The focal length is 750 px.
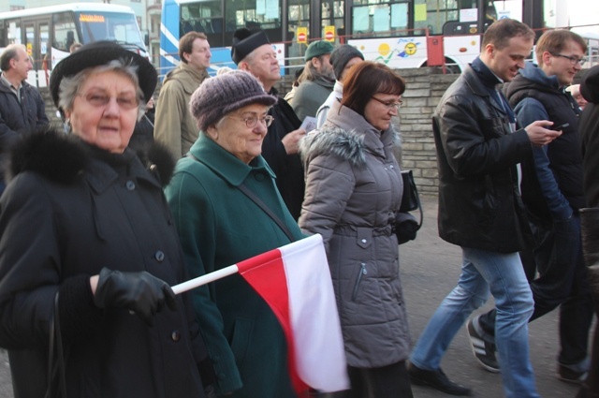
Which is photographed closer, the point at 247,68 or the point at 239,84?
the point at 239,84

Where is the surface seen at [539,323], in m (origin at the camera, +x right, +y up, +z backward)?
(1.78, -0.92, -5.57)

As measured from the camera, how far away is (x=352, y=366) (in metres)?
3.31

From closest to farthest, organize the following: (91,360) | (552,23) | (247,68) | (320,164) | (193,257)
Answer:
(91,360)
(193,257)
(320,164)
(247,68)
(552,23)

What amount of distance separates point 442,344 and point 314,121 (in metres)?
1.50

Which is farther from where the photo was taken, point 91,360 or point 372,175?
point 372,175

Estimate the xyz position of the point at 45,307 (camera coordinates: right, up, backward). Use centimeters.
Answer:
(-60, -26, -179)

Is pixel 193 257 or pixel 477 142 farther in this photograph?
pixel 477 142

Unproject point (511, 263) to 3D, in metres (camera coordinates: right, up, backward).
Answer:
(1.09, -0.33, -3.86)

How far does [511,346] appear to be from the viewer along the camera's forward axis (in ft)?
12.8

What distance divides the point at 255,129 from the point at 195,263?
21.7 inches

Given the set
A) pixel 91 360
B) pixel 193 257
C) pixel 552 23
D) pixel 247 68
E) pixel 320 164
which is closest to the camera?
pixel 91 360

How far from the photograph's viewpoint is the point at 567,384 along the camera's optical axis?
445 cm

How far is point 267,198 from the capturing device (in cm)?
272

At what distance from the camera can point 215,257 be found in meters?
2.54

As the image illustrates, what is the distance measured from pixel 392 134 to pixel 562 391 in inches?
75.0

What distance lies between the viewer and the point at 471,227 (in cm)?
387

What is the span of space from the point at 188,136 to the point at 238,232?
124 inches

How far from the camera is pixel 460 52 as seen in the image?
17.3 metres

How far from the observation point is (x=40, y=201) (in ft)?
6.04

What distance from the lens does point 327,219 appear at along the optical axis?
3.31m

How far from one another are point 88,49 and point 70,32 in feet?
76.6

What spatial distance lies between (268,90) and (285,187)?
682 millimetres
